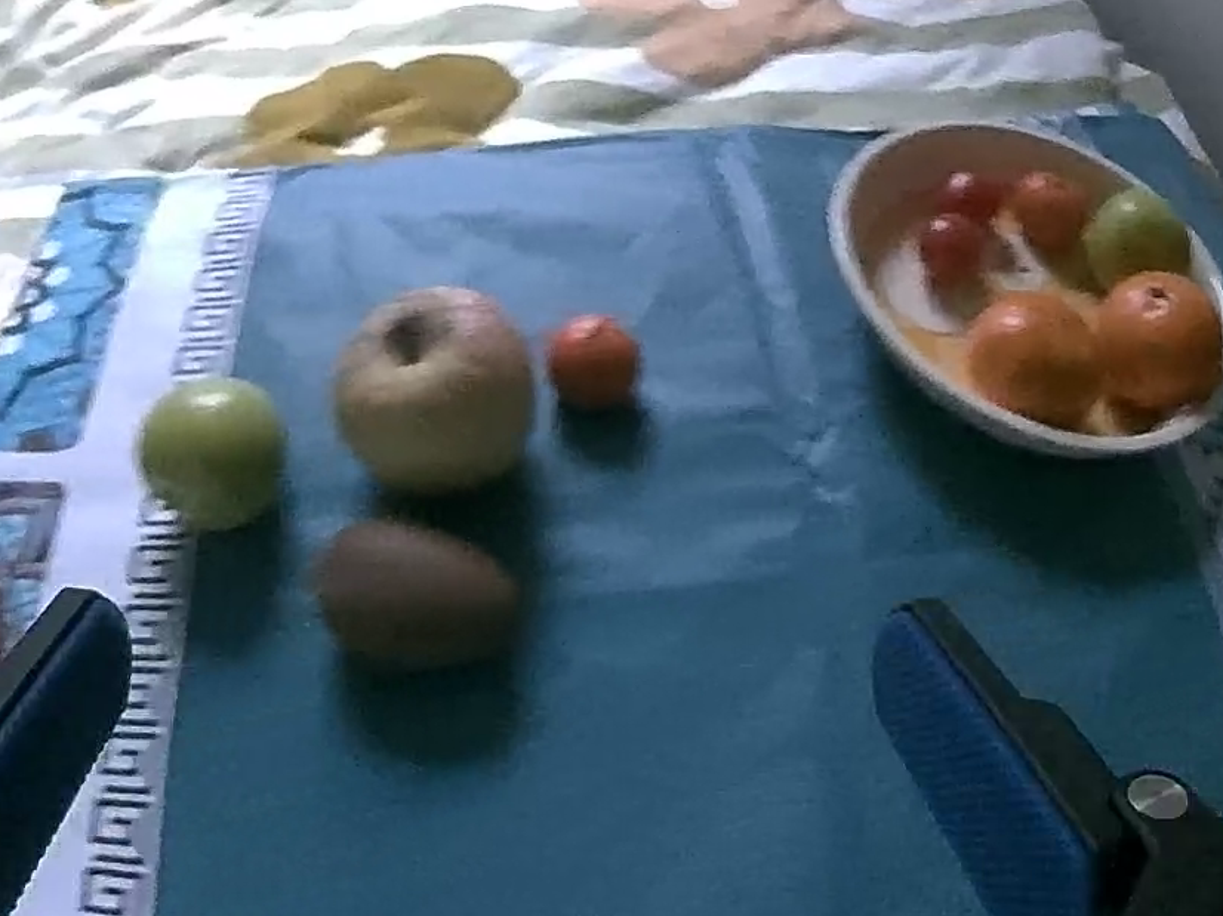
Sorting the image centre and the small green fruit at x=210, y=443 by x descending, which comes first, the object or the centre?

the centre

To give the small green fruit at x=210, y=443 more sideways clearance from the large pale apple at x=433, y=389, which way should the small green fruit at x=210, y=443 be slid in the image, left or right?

left

